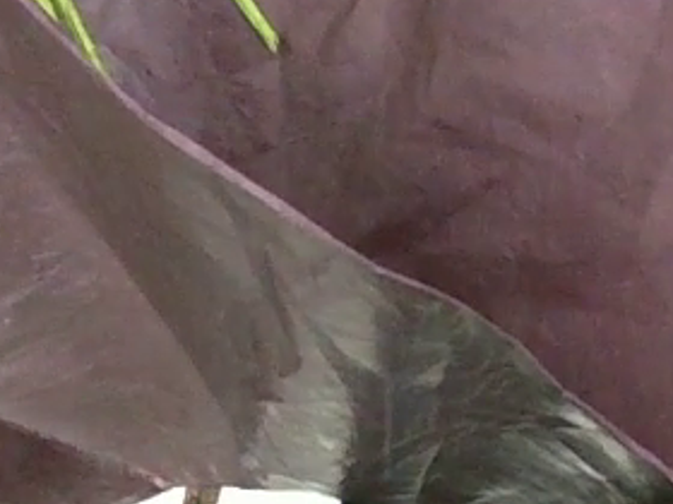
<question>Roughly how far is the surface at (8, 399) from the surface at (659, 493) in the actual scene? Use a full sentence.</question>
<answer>The 3D distance between the surface at (8, 399) and the surface at (659, 493) comes to 86 millimeters.</answer>
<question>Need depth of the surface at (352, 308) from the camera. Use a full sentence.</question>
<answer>From the look of it, the surface at (352, 308) is 105 millimeters from the camera.</answer>
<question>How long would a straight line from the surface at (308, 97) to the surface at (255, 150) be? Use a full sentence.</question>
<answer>The Euclidean distance from the surface at (308, 97) to the surface at (255, 150) measures 10 millimeters.</answer>
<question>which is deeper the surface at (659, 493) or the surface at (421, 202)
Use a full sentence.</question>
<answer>Checking the surface at (659, 493) against the surface at (421, 202), the farther from the camera turns out to be the surface at (421, 202).</answer>
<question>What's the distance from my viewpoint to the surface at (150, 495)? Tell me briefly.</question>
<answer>The depth at the surface at (150, 495) is 153 millimeters.</answer>
